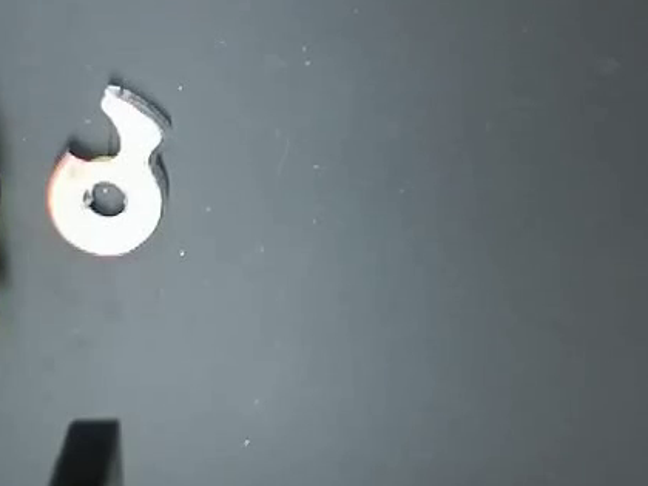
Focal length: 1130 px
how far is it point x=465, y=364 to point x=56, y=247
Give it in m. 0.249 m
Please compute the straight-line distance between point x=147, y=295 and point x=207, y=469. Give it in m. 0.122 m
Quick sanity check: point x=465, y=364 more than 0.3 m out from the camera? Yes
Please compute the straight-line distance between point x=3, y=438 and point x=111, y=298. Give it in m. 0.121 m
Find the depth of point x=3, y=438. Give it in m. 0.683 m
